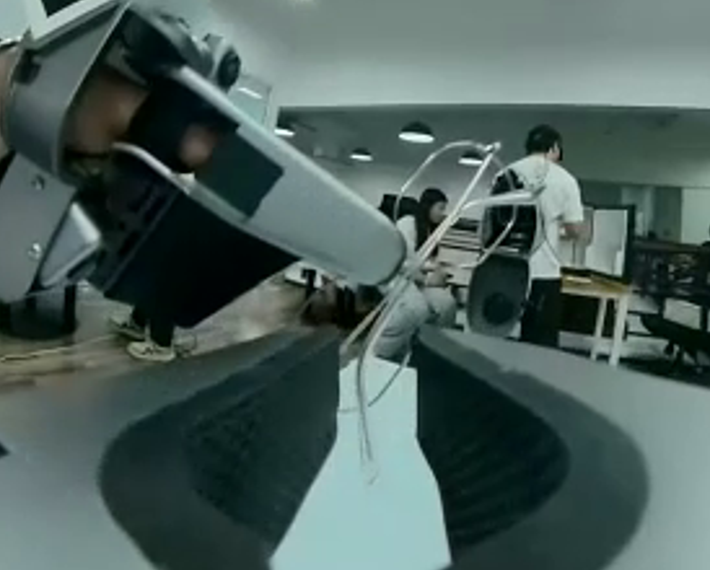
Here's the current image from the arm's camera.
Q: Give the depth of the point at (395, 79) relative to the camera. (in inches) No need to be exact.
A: 136 in.
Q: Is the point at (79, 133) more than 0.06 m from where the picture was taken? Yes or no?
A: Yes.
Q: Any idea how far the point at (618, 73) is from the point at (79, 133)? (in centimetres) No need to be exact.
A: 347 cm.
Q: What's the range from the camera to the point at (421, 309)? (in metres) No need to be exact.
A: 2.59 m.
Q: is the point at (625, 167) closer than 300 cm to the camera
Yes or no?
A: No.
